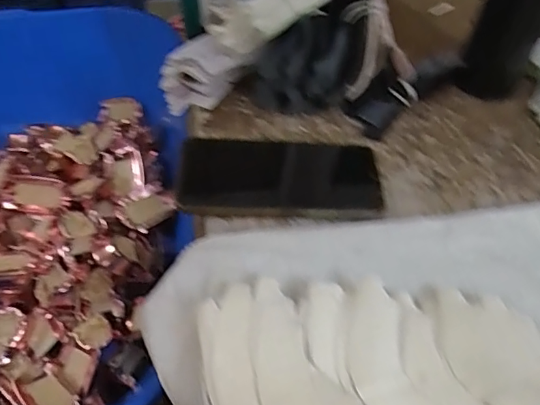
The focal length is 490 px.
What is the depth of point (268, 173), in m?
0.39
